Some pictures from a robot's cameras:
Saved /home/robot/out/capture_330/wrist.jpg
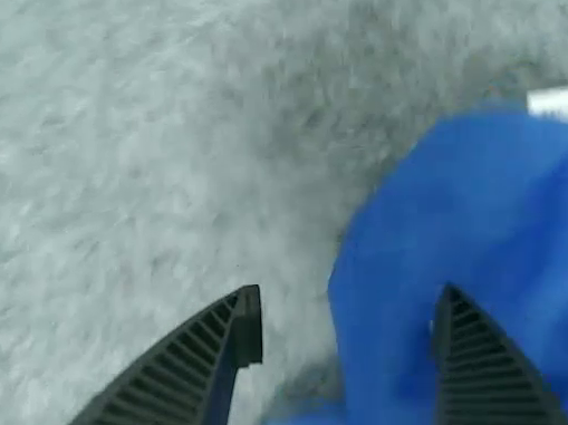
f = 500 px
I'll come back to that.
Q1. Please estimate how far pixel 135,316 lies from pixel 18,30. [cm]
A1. Around 11.9 centimeters.

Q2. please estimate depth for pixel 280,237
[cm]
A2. Around 19.1 centimeters.

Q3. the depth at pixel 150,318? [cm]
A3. Around 19.5 centimeters.

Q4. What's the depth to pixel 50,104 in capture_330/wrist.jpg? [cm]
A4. Around 19.6 centimeters.

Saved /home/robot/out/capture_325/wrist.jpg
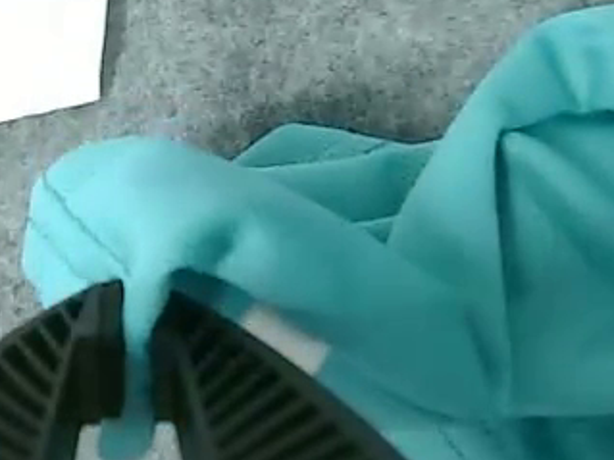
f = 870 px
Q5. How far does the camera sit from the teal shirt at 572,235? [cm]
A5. Around 14.8 centimeters.

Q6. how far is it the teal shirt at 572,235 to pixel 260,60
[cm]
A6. Around 8.5 centimeters.

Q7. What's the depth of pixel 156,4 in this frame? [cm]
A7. Around 21.4 centimeters.

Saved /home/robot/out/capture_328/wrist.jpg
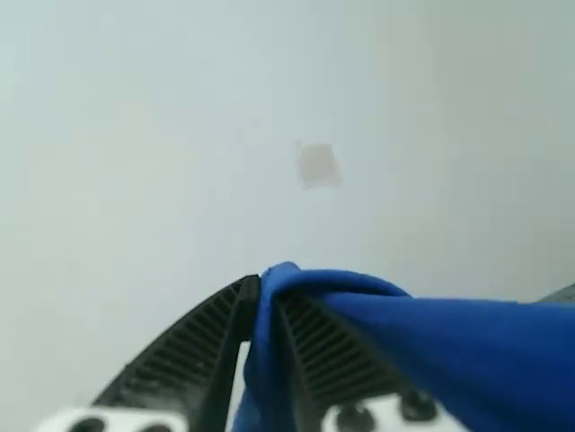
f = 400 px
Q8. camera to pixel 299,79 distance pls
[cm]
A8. Around 57.9 centimeters.

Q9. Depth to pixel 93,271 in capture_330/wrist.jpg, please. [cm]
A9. Around 19.6 centimeters.

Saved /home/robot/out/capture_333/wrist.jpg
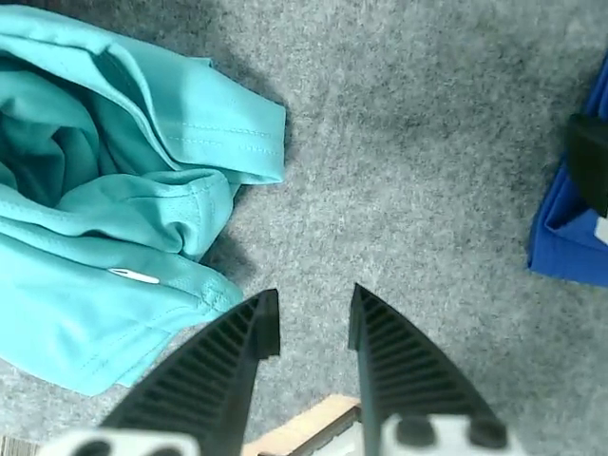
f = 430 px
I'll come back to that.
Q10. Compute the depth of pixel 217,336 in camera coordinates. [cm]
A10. Around 10.6 centimeters.

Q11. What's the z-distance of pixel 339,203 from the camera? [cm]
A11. Around 20.9 centimeters.

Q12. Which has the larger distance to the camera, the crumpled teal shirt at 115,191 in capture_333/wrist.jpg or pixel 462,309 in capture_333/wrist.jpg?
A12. Pixel 462,309 in capture_333/wrist.jpg.

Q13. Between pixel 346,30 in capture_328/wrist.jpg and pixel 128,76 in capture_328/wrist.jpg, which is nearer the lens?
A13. Pixel 128,76 in capture_328/wrist.jpg.

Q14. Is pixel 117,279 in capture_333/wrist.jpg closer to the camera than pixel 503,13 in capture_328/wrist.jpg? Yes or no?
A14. Yes.

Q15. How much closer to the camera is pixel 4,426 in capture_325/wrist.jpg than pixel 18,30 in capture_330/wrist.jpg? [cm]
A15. 10.1 centimeters.

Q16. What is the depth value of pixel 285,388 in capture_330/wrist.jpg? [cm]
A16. Around 19.1 centimeters.

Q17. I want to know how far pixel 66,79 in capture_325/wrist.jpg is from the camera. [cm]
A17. Around 21.2 centimeters.

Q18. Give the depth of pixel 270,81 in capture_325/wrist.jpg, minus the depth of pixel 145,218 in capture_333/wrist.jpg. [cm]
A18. 3.3 centimeters.

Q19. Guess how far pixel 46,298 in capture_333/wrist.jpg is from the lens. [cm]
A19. Around 18.5 centimeters.

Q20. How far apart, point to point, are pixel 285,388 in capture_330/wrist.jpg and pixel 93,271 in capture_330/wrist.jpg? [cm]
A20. Around 8.6 centimeters.

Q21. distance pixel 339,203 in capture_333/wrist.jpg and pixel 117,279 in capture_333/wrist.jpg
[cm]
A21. Around 10.4 centimeters.

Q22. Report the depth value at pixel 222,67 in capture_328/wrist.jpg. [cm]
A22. Around 54.5 centimeters.

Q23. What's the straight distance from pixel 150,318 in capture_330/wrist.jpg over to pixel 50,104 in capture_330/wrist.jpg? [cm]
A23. Around 9.1 centimeters.

